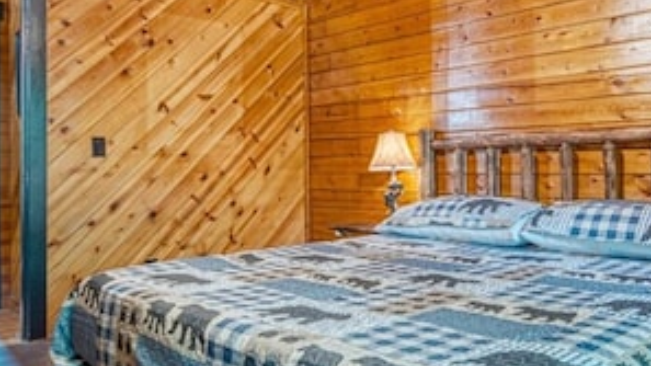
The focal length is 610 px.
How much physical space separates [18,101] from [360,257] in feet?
7.72

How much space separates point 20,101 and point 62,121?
23 centimetres

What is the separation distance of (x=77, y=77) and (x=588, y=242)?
115 inches

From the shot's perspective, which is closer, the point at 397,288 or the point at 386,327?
the point at 386,327

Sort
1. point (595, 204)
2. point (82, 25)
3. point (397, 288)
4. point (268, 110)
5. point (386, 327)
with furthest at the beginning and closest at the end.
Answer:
point (268, 110) → point (82, 25) → point (595, 204) → point (397, 288) → point (386, 327)

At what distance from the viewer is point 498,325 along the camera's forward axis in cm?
138

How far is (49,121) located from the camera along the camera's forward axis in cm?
356

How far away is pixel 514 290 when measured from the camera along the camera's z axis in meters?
1.77

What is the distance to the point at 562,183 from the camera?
9.65 feet

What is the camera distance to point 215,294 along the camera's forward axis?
181 centimetres

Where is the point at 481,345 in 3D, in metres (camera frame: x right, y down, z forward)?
(0.33, 0.33, 1.23)

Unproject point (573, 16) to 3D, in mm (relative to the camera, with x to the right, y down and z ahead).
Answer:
(1271, -851, 2935)

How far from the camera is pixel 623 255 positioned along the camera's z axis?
2.25m

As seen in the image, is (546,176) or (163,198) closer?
(546,176)

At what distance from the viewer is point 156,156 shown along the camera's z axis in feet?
13.0

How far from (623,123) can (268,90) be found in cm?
249

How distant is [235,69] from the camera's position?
13.9 ft

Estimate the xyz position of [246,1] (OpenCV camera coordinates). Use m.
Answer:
(-0.52, -1.28, 4.30)

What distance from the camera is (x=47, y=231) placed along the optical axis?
11.8 ft

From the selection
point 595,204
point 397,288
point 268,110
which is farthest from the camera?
point 268,110

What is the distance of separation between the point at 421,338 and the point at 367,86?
2997mm

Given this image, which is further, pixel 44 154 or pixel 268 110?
pixel 268 110

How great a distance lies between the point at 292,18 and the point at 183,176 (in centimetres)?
144
